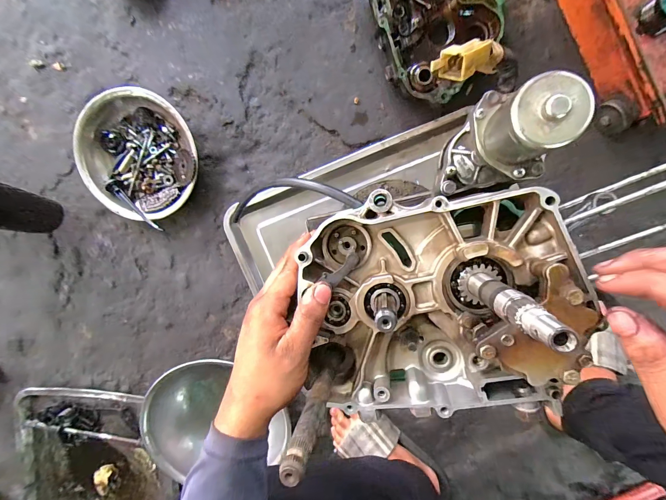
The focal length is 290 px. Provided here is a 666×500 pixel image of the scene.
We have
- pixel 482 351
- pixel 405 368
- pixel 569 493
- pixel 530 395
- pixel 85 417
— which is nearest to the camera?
pixel 482 351

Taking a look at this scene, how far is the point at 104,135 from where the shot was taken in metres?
0.518

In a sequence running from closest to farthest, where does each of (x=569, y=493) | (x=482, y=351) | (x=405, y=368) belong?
1. (x=482, y=351)
2. (x=405, y=368)
3. (x=569, y=493)

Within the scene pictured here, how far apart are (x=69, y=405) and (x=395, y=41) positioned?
90.8 centimetres

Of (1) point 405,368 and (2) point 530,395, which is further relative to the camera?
(1) point 405,368

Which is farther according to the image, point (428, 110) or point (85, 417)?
point (85, 417)

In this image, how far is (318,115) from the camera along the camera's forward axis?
0.509 metres

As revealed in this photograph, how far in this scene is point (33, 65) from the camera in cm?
52.0

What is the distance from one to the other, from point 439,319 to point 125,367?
657 millimetres

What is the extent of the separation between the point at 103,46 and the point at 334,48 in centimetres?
40.3

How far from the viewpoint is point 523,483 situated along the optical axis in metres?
0.560

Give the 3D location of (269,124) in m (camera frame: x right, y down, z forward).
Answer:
(-0.113, -0.222, 0.522)

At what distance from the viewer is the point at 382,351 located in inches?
10.00

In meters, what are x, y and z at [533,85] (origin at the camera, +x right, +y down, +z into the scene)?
(0.131, -0.107, 0.192)

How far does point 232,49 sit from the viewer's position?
0.499 m

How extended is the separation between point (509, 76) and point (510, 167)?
8.5cm

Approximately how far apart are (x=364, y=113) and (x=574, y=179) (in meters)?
0.374

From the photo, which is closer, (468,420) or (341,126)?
(341,126)

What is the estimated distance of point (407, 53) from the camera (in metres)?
0.454

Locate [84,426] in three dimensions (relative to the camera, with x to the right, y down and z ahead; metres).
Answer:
(-0.513, 0.364, 0.607)

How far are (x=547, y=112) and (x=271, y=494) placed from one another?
1.408ft

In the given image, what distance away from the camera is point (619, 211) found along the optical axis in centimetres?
51.1

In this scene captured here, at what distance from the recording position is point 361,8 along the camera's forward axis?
478 mm
